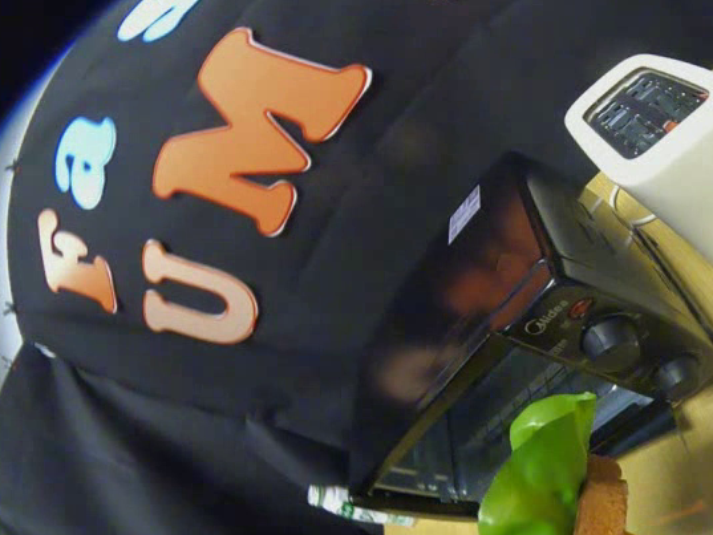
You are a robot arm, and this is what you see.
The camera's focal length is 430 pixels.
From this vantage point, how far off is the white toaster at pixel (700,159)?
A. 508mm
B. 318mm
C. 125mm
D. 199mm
D
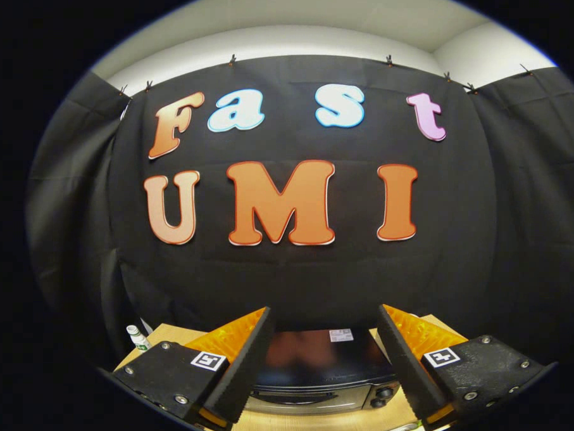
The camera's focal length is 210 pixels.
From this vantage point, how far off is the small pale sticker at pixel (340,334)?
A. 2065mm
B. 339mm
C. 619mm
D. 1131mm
B
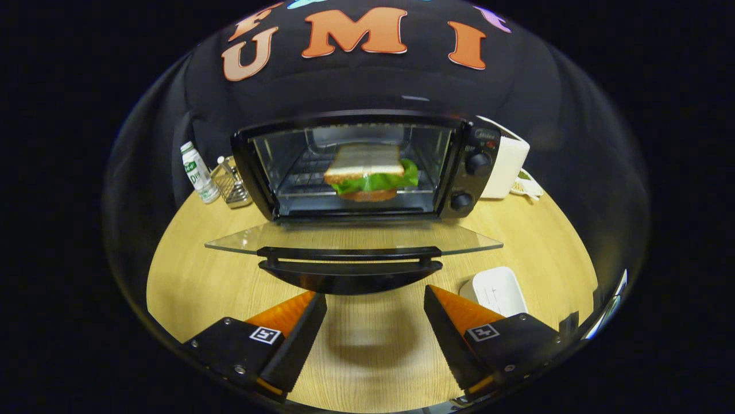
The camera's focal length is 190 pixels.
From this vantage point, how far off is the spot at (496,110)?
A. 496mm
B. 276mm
A
